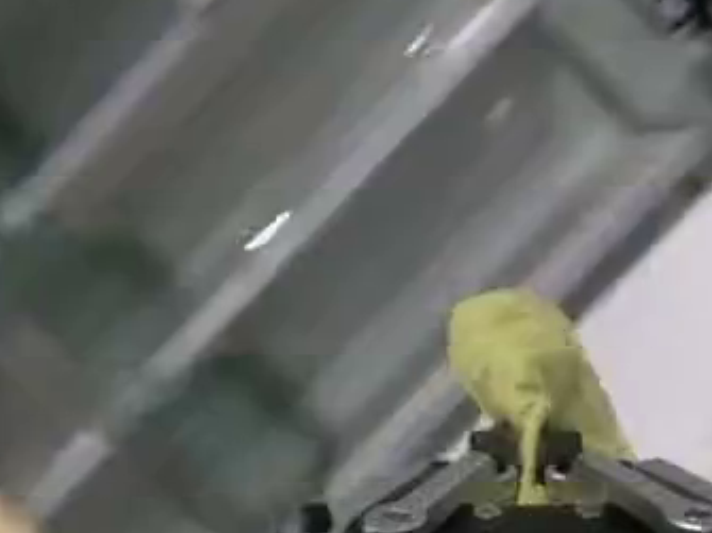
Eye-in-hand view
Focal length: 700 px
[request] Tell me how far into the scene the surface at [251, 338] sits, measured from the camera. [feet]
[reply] about 5.0 feet
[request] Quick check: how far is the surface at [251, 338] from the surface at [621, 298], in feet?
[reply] about 3.3 feet
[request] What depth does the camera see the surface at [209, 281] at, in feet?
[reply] about 5.1 feet
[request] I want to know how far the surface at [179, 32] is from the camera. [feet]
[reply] about 3.7 feet
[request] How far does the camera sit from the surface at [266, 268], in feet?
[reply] about 3.7 feet
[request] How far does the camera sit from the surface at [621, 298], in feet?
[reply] about 2.1 feet
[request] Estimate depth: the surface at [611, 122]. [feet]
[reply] about 4.5 feet
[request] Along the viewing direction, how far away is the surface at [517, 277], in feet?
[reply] about 4.2 feet
